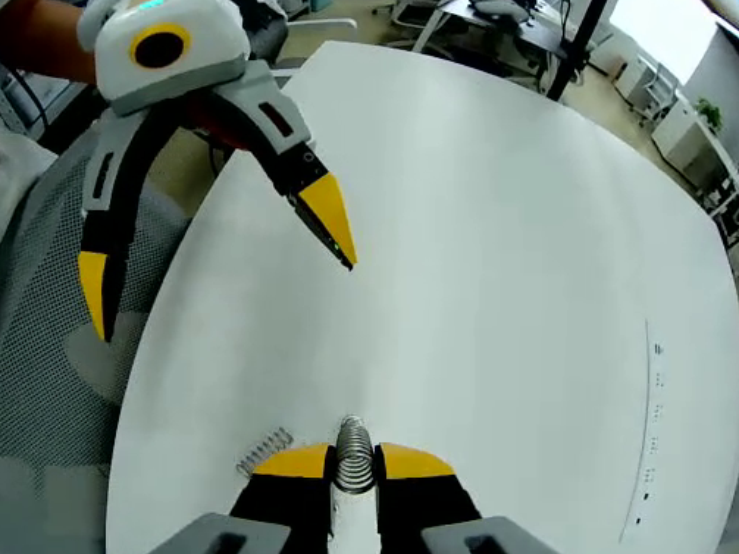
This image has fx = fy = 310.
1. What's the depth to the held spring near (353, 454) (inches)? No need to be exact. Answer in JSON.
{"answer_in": 4}
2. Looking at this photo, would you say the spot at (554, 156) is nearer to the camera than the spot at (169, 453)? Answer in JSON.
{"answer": false}
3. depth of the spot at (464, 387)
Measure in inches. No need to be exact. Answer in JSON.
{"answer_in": 10}
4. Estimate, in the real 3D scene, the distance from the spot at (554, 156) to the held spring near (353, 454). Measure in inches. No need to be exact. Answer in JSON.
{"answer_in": 19}
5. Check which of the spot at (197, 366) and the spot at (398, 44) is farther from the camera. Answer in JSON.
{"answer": "spot at (398, 44)"}
